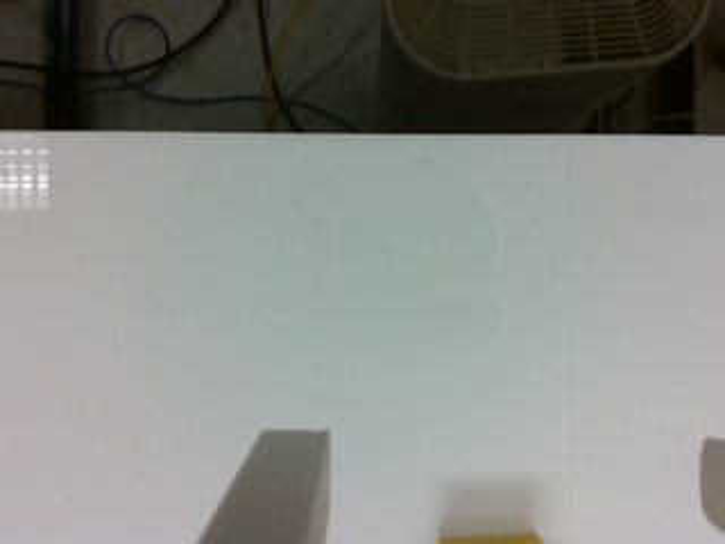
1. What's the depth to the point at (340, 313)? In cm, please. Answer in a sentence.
The point at (340, 313) appears at a camera distance of 35.2 cm.
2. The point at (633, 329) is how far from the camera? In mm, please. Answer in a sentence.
Along the camera's viewing axis, the point at (633, 329) is 352 mm out.
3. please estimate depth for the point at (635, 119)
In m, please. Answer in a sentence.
In this image, the depth of the point at (635, 119) is roughly 1.364 m.
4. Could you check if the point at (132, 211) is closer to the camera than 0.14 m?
no
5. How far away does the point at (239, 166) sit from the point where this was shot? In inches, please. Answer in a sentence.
From where the picture was taken, the point at (239, 166) is about 13.9 in away.
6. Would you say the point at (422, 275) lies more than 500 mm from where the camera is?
no
